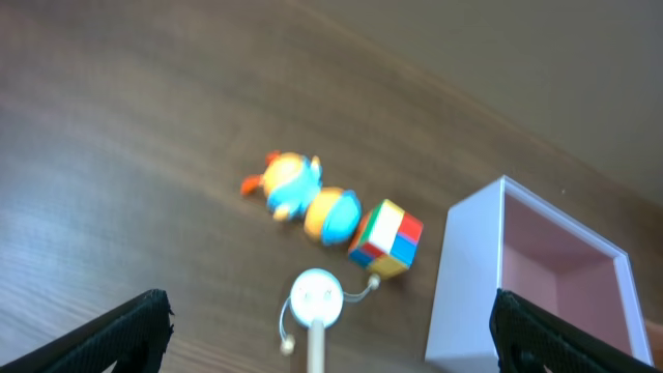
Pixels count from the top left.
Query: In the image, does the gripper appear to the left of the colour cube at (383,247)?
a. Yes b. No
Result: a.
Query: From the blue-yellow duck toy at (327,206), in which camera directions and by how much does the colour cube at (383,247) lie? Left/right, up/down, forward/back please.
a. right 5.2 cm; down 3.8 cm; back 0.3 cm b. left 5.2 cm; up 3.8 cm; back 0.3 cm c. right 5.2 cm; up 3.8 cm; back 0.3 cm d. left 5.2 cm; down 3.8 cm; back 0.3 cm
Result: a.
